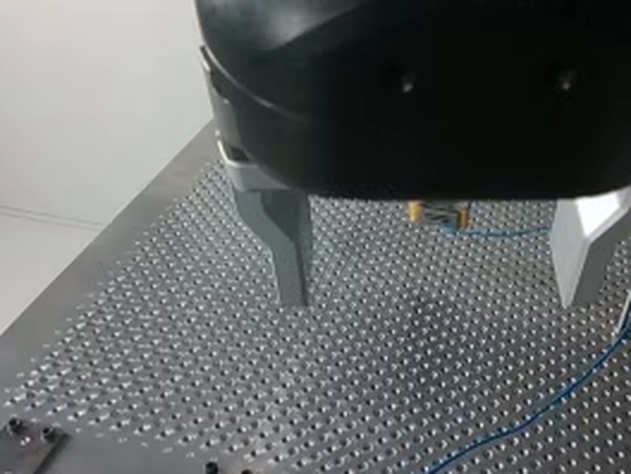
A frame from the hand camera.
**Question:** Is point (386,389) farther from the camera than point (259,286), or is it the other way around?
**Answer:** point (259,286)

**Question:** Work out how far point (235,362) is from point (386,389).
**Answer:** 14.5 cm

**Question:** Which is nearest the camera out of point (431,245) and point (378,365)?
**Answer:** point (378,365)

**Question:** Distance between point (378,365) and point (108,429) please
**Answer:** 24.6 cm

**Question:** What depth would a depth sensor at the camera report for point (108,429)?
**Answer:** 62.7 cm

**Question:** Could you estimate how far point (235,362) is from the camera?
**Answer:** 69.4 cm

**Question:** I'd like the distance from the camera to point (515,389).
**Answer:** 66.5 cm

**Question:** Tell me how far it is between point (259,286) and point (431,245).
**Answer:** 21.4 cm

